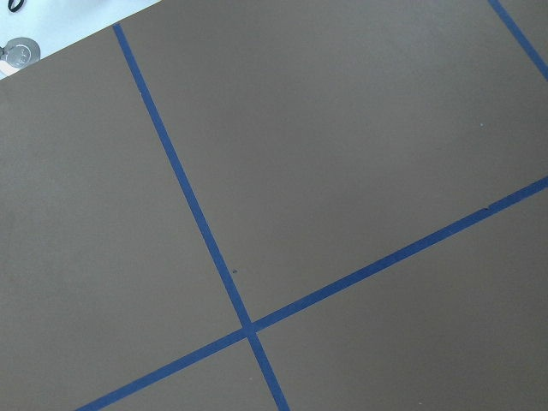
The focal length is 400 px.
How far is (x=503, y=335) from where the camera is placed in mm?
379

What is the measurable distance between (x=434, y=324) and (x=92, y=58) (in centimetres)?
49.1

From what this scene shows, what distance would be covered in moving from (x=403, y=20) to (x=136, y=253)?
399 millimetres

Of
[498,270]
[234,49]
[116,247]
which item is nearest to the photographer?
[498,270]

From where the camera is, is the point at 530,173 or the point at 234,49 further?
the point at 234,49

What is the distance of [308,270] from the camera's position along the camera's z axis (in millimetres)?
409

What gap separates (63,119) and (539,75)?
1.772ft

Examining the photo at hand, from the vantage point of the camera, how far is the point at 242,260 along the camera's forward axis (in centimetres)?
41.8

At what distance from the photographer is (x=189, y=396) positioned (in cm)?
39.5

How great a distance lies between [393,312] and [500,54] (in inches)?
12.04

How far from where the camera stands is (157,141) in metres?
0.46

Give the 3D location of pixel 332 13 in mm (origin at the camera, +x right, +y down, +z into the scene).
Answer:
(69, -228, 467)

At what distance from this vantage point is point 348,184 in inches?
16.68

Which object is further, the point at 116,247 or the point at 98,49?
the point at 98,49

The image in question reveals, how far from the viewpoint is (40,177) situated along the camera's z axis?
0.46 m

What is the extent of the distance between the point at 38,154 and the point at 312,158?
1.052 feet

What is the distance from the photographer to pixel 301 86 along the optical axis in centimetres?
45.2

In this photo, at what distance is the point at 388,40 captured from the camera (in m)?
0.45

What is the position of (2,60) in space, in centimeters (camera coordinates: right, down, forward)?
(-41.8, -22.6, 60.7)

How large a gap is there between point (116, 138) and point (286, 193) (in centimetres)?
20.9

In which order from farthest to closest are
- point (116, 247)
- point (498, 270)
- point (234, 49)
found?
point (234, 49) > point (116, 247) > point (498, 270)

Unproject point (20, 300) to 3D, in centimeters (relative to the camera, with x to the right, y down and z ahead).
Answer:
(-27.7, 10.1, 43.2)

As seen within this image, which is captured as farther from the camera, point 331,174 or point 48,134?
point 48,134
